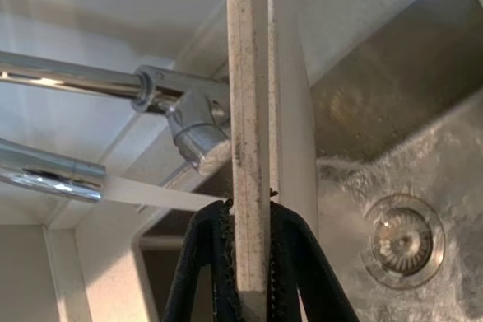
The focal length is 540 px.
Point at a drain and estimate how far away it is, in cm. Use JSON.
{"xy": [401, 258], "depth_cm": 64.5}
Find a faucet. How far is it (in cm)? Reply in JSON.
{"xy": [168, 93], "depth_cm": 50.4}
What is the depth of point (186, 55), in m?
0.550
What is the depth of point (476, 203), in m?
0.574
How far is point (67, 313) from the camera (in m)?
0.822
